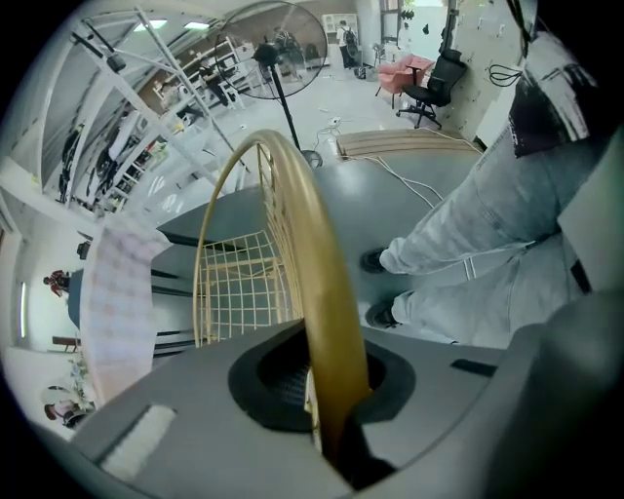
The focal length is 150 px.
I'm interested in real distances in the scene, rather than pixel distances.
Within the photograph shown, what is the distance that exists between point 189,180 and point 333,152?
77.95 inches

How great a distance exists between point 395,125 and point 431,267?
7.048 ft

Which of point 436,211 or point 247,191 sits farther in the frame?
point 247,191

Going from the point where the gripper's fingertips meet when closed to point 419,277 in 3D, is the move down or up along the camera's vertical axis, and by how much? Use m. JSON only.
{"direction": "down", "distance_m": 0.096}

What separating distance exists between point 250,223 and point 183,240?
0.47m

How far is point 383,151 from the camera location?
107.5 centimetres

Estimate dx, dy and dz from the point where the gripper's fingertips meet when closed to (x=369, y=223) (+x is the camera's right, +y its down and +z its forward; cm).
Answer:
(29.8, -19.1, 67.8)

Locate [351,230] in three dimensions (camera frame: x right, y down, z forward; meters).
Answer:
(0.205, -0.098, 0.794)

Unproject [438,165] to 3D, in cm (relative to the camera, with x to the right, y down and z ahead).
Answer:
(92.7, -62.3, 82.1)

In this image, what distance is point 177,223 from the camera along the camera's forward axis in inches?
43.86

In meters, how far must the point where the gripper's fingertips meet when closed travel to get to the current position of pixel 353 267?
0.65

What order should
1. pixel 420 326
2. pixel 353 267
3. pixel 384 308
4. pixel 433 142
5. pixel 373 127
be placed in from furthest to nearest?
1. pixel 373 127
2. pixel 433 142
3. pixel 353 267
4. pixel 384 308
5. pixel 420 326

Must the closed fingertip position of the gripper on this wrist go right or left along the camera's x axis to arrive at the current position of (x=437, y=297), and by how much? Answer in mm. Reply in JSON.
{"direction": "right", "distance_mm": 373}

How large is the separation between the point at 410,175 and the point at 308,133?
1454 mm

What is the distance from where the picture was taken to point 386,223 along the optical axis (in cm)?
77.1

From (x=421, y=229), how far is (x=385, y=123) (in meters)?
2.09

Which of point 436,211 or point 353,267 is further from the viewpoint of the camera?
point 353,267

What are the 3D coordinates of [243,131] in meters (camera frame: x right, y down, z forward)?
(-1.193, -1.976, 1.950)

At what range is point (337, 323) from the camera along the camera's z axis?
0.06 m

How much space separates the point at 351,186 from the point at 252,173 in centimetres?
123.7

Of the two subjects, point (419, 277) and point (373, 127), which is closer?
point (419, 277)

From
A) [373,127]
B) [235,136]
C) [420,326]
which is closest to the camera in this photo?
[420,326]

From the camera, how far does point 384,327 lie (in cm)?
58.2

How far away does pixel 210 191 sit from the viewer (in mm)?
1268

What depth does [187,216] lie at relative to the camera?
3.626ft

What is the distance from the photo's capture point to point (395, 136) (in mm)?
1157

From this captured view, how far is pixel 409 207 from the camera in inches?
30.44
